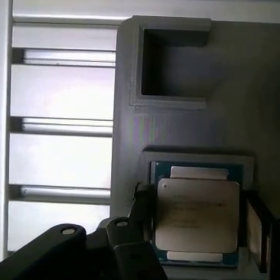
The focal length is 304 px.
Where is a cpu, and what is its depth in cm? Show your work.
Location: (198, 212)
Endpoints: (193, 265), (198, 155)
Apparent span = sqrt((198 - 193)^2 + (265 - 155)^2) = 110 px
Physical span ≈ 5.8 cm
Depth = focal length * physical span / apparent span = 304 * 5.8 / 110 = 16.0 cm
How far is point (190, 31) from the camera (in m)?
0.131
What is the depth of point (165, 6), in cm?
16.9
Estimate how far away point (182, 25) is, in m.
0.128
